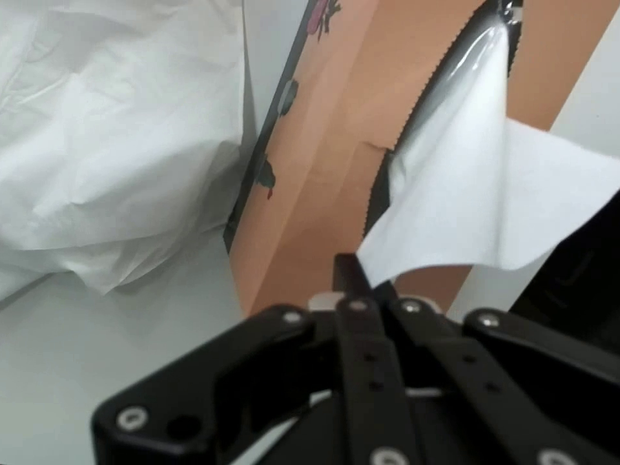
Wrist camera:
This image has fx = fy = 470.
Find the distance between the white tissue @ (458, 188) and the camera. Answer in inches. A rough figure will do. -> I'd estimate 7 inches.
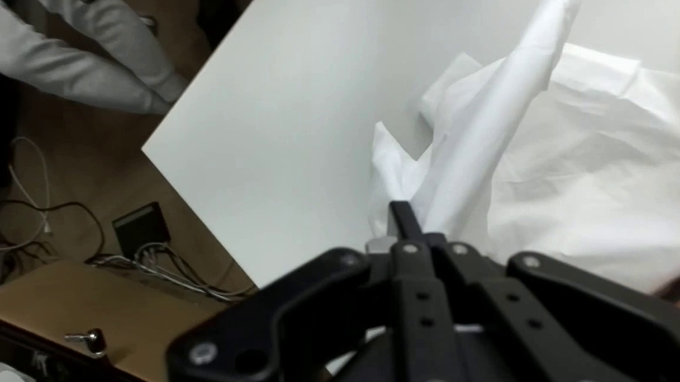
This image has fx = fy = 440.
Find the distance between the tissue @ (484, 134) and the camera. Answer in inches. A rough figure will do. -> I'd estimate 6 inches.
